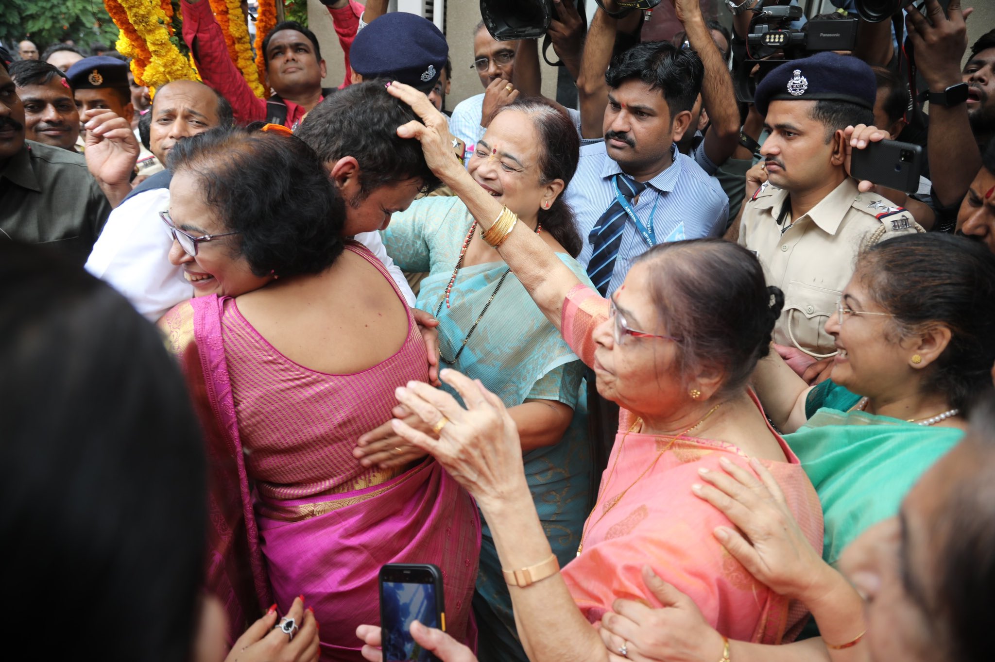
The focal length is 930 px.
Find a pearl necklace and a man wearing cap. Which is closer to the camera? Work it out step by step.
Pearl necklace: pixel (918, 422), depth ~ 138.8 cm
Man wearing cap: pixel (813, 196), depth ~ 204.8 cm
Comparison: 138.8 < 204.8
Answer: pearl necklace
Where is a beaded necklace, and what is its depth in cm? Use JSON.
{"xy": [451, 289], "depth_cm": 186.8}
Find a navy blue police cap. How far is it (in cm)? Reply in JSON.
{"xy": [819, 81], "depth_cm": 204.2}
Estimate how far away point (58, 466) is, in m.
0.751
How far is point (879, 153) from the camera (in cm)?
191.1
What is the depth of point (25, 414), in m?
0.747
